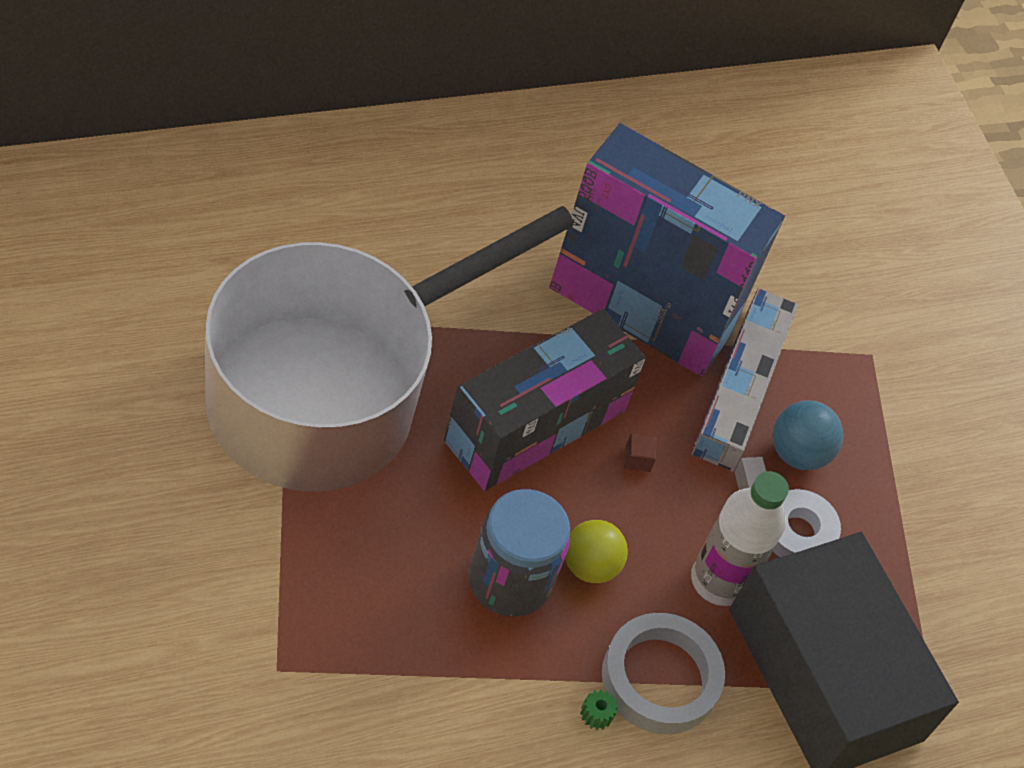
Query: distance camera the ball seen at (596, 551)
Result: 1.63 m.
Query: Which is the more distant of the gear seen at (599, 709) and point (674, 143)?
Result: Point (674, 143).
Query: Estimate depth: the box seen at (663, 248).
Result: 1.72 m.
